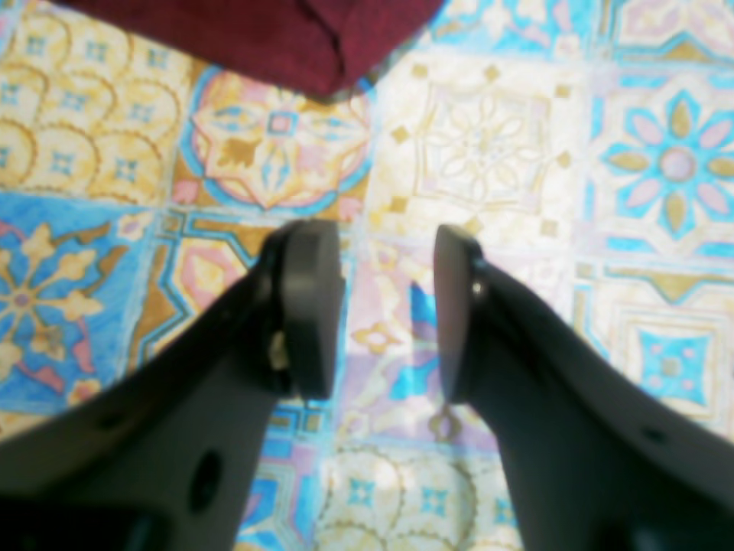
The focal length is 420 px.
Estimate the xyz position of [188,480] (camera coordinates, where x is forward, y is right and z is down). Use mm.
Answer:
(66, -28, 32)

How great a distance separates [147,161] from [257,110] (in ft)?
0.170

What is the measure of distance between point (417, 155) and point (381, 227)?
3.6 cm

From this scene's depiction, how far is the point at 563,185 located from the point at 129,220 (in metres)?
0.186

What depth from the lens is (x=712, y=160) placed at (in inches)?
7.13

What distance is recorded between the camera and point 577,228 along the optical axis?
17.7 centimetres

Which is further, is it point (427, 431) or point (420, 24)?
point (420, 24)

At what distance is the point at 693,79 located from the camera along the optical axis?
18.8 cm

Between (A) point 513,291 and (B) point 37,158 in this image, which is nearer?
(A) point 513,291

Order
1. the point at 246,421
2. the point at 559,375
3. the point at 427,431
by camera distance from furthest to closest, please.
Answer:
the point at 427,431 → the point at 246,421 → the point at 559,375

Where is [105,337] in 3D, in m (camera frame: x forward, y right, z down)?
(0.171, -0.105, 0.025)

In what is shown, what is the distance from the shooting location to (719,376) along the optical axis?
16.7 centimetres

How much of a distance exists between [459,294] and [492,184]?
0.334 ft

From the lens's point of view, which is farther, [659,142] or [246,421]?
[659,142]

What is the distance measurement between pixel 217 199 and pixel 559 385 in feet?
0.512

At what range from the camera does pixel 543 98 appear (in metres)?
0.186

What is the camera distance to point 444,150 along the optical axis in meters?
0.183

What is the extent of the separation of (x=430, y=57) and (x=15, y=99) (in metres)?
0.185

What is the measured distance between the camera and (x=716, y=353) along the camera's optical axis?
0.168 meters

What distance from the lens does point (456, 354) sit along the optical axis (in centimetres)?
9.6

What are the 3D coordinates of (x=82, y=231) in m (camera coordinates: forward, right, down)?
(0.178, -0.118, -0.018)

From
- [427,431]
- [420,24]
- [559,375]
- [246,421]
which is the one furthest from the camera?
[420,24]

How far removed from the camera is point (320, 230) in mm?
98
